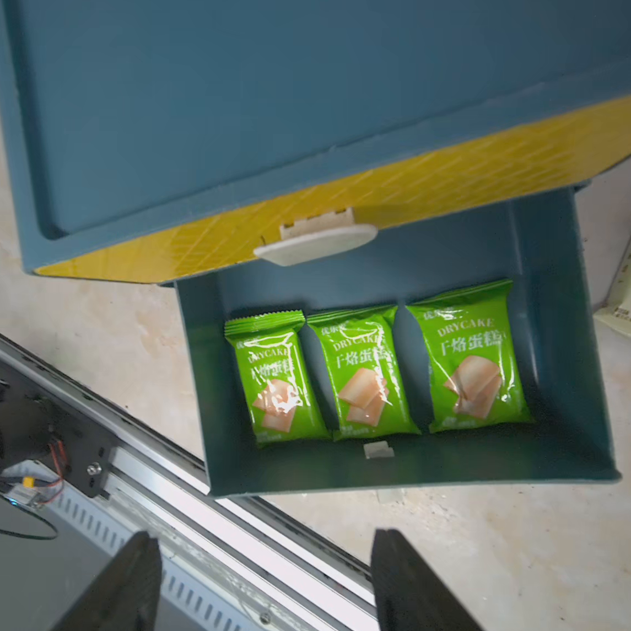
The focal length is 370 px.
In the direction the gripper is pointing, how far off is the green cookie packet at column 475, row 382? About 115 mm.
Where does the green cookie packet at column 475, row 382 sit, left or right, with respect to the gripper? Right.
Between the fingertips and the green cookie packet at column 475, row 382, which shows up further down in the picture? The fingertips.
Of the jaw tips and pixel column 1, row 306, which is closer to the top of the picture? Pixel column 1, row 306.
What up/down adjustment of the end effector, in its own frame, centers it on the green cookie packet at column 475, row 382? 37 mm down.
